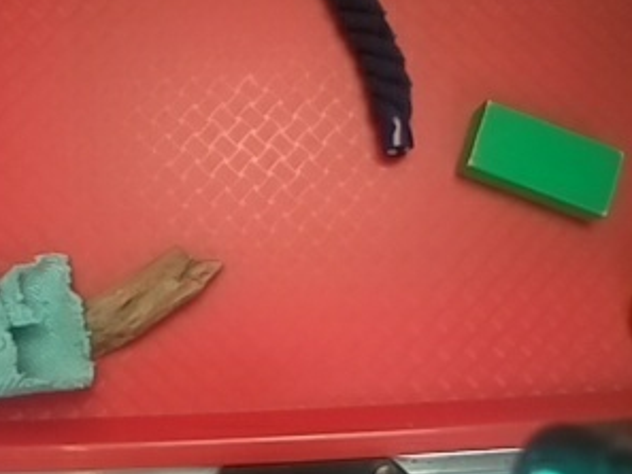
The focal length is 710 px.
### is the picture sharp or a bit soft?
a bit soft and blurry

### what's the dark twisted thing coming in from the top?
it looks like the end of a dark rope.

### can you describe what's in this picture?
a red textured surface with a green block, a piece of dark twisted rope, a brown piece that looks like wood, and a teal cloth-like item at the left edge.

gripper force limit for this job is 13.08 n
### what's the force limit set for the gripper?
13.08 n

### At what distance from the camera does the tray near x=41, y=41 appear, in inches?
I'd say 12 in.

